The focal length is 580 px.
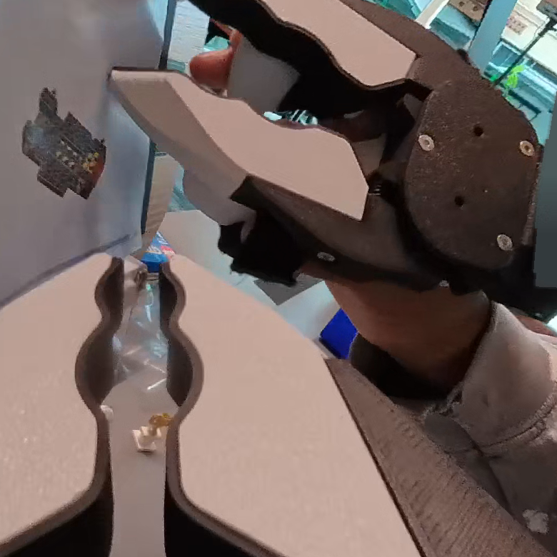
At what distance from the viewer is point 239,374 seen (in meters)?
0.091

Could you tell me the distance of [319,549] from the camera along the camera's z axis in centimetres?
6.7

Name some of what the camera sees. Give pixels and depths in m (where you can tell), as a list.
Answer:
- printed black Lego build (63, 146): 0.146 m
- clear plastic bag (140, 348)

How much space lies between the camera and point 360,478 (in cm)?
7.8

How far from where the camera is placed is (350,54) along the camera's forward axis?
0.214 meters

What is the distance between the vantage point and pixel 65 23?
0.444 ft

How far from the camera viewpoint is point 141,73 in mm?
177

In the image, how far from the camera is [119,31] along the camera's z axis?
0.165 m

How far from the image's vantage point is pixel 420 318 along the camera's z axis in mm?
261
